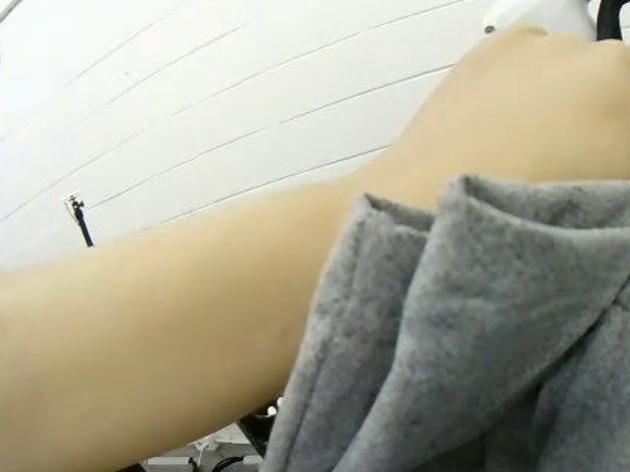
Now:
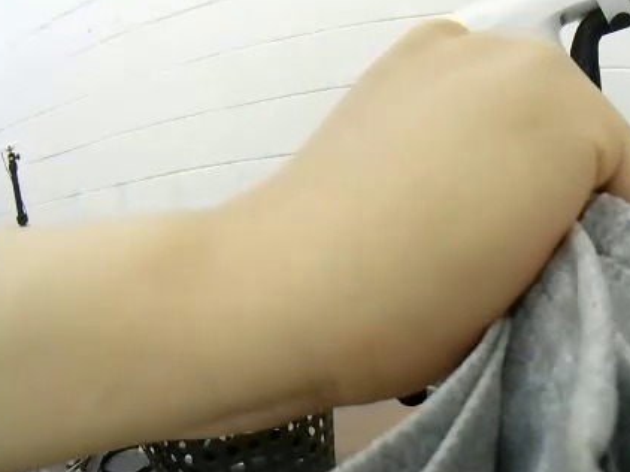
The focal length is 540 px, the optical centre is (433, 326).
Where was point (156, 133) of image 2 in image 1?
[212, 160]
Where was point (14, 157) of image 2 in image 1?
[78, 205]
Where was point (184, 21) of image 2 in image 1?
[218, 49]
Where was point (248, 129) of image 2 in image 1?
[301, 141]
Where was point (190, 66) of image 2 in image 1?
[233, 91]
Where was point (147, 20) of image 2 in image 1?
[181, 54]
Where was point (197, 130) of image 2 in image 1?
[252, 150]
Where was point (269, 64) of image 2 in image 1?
[310, 76]
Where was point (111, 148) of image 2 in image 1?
[170, 181]
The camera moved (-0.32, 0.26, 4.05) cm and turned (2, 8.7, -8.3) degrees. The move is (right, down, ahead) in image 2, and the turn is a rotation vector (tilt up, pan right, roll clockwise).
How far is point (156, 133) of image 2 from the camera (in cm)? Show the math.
Same point in image 1: (212, 160)
Lens distortion: too large to triangulate
Depth ~ 161.4 cm
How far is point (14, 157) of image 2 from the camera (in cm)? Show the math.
Same point in image 1: (78, 205)
Lens distortion: too large to triangulate
Depth ~ 128.9 cm
